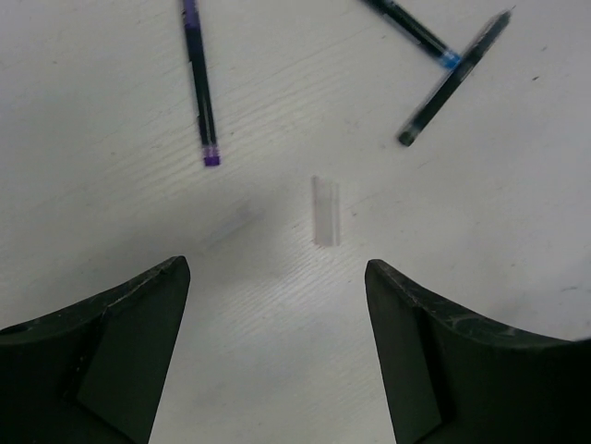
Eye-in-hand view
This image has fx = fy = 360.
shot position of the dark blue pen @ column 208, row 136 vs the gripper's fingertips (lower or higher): higher
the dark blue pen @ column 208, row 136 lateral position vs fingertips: left by 41 millimeters
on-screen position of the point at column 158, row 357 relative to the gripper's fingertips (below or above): below
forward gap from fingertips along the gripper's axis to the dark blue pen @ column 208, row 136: 88 millimeters
